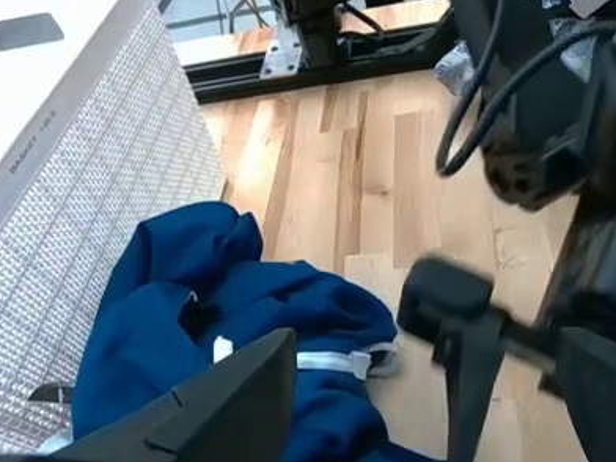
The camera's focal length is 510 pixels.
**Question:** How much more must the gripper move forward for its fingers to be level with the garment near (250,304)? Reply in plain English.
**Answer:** About 209 mm.

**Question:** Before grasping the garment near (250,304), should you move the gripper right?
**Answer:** no

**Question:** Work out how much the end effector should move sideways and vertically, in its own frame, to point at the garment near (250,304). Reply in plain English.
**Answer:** Move the gripper 98 mm left and 88 mm down.

